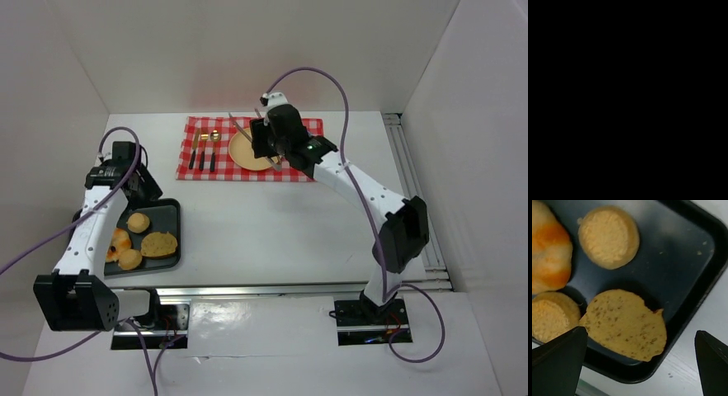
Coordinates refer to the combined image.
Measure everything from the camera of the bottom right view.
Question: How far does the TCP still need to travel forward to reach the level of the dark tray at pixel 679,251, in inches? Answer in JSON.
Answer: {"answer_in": 5.9}

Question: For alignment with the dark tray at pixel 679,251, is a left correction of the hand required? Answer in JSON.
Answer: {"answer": false}

